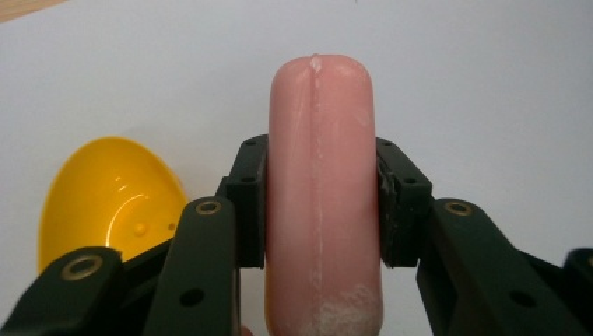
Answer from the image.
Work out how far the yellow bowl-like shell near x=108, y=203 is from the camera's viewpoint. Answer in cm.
17.2
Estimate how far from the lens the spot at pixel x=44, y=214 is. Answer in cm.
14.4
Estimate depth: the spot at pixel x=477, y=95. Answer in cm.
25.3
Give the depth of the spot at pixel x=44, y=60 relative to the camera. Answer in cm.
24.4
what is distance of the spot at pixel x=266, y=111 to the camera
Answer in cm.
23.8
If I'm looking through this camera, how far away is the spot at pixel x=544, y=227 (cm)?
21.5
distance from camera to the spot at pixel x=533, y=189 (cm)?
22.5
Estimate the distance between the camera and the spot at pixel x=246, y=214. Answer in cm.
7.8
